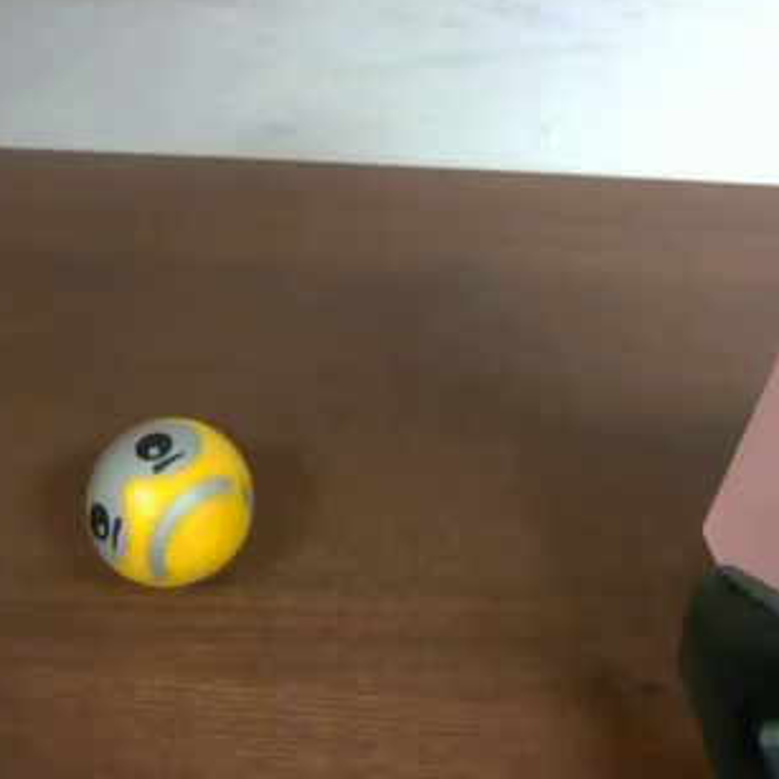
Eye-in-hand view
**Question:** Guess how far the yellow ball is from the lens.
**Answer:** approximately 27.4cm

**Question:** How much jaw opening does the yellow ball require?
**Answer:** approximately 5.7cm

